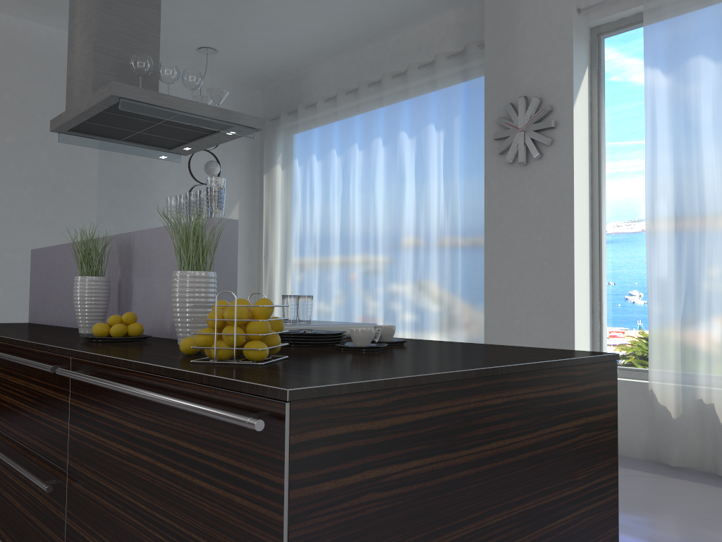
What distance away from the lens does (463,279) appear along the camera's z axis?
200 inches

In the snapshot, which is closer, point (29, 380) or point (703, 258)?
point (29, 380)

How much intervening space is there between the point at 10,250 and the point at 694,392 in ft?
16.2

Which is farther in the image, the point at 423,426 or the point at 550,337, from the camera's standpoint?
the point at 550,337

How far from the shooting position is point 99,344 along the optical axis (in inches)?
81.6

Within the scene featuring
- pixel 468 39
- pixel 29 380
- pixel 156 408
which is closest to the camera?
pixel 156 408

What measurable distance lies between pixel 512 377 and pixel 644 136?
3333 millimetres

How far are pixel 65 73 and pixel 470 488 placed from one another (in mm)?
5050

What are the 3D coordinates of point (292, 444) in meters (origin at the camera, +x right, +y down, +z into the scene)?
(-0.12, 0.30, 1.09)

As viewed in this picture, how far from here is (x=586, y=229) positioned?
443 cm

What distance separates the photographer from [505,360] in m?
1.67

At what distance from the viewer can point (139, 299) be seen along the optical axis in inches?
104

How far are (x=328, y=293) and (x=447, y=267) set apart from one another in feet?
5.19

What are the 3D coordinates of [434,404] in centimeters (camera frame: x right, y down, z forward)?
(16, 29, 135)

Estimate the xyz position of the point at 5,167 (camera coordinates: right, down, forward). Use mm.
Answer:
(-2743, -797, 4822)

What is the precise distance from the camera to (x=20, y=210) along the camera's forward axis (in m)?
4.89

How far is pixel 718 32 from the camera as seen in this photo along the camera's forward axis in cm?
373

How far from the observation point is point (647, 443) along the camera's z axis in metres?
4.04

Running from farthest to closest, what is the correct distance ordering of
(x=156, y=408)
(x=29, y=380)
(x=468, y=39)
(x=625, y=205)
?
(x=468, y=39), (x=625, y=205), (x=29, y=380), (x=156, y=408)

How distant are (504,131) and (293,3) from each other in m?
2.12

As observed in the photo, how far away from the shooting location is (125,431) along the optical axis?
1570mm

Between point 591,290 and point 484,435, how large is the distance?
3.28 meters

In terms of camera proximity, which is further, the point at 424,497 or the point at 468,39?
the point at 468,39
